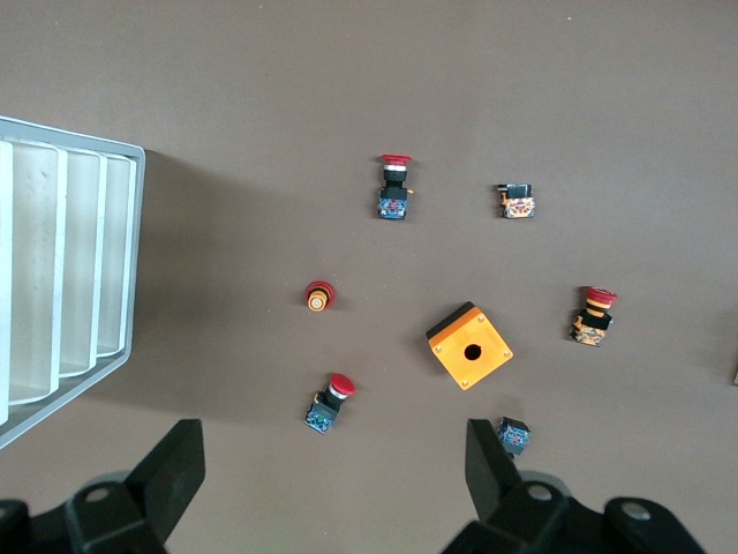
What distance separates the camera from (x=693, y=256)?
1.980 ft

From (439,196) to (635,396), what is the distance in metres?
0.408

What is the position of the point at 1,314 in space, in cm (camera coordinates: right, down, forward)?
(-31.9, 2.8, 38.2)

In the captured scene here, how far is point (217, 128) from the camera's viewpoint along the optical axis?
56.0 cm

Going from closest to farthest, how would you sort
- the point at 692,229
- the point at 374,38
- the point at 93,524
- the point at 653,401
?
the point at 93,524 → the point at 374,38 → the point at 692,229 → the point at 653,401

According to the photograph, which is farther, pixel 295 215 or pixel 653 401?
pixel 653 401

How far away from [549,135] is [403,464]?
0.498 metres

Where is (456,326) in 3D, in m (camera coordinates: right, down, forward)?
(0.106, 0.056, 0.567)

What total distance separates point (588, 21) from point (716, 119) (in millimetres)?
210

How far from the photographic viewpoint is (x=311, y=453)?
64.9 cm

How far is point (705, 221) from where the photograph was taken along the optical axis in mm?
594

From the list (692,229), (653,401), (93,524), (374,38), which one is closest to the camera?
(93,524)

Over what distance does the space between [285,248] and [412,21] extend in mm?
322

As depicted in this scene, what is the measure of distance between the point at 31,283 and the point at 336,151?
0.356m

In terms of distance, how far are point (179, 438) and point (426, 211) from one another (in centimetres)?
48.8

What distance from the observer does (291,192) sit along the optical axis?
0.577 meters

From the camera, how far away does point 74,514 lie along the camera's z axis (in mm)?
100

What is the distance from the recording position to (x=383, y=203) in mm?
553

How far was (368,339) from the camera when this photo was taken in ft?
2.025

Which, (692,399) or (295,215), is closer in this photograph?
(295,215)

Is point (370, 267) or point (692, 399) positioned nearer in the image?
point (370, 267)

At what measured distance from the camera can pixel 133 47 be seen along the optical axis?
0.540m

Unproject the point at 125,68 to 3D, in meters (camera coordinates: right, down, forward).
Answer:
(-0.304, -0.262, 0.544)
